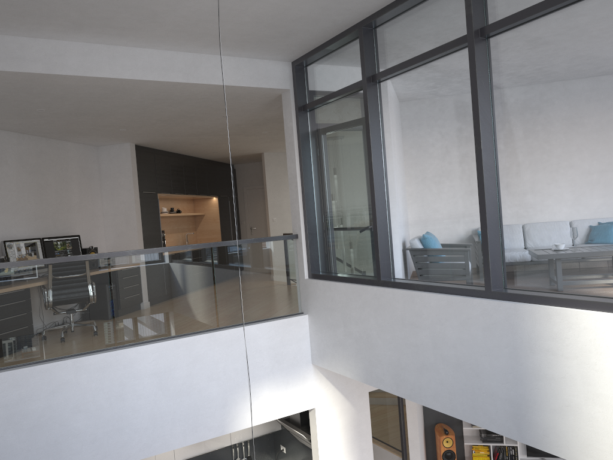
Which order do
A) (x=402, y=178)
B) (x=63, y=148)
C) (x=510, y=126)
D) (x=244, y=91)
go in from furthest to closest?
(x=63, y=148) → (x=244, y=91) → (x=402, y=178) → (x=510, y=126)

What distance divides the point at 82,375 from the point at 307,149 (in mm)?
3187

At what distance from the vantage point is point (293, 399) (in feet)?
19.0

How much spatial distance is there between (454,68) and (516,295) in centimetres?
176

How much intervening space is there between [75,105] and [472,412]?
5.02 m

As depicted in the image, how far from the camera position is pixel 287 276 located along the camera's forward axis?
590cm

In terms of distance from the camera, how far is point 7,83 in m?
4.81

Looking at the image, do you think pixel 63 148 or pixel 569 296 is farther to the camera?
pixel 63 148

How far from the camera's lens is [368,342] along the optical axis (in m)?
4.98

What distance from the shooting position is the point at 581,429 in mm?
3204

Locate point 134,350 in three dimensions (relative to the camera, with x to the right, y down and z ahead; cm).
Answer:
(-160, 112, 494)

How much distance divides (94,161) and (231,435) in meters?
4.80

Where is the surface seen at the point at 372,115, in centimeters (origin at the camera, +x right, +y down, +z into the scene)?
(60, -103, 480)

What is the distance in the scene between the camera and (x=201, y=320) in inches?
212

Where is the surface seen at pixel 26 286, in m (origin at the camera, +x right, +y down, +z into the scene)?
(-2.42, 0.48, 4.58)

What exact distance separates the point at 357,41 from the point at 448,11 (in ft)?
3.80

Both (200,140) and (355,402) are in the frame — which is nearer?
(355,402)

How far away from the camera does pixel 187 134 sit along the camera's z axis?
821 centimetres

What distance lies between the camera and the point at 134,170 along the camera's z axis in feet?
28.4

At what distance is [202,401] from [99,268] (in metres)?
1.65

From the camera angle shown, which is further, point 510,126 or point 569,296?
point 510,126

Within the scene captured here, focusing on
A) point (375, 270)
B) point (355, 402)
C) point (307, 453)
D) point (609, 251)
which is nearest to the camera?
point (609, 251)

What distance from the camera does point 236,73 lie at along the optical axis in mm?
5521
